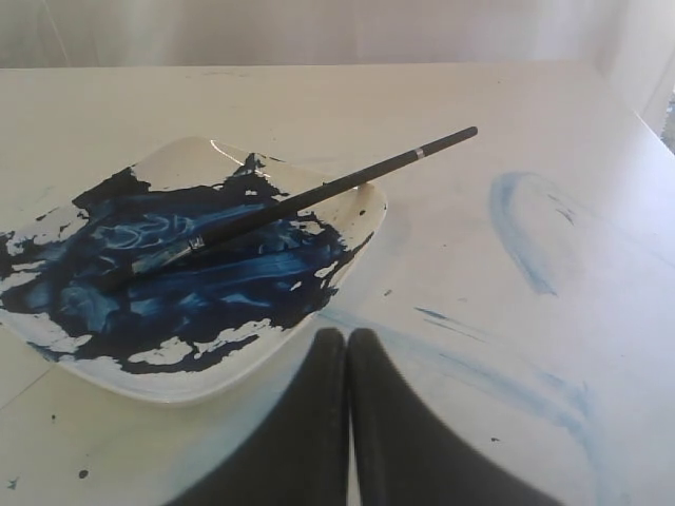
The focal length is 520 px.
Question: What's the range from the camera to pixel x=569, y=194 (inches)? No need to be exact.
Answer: around 17 in

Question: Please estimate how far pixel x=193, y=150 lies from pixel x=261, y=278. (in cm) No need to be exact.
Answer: around 18 cm

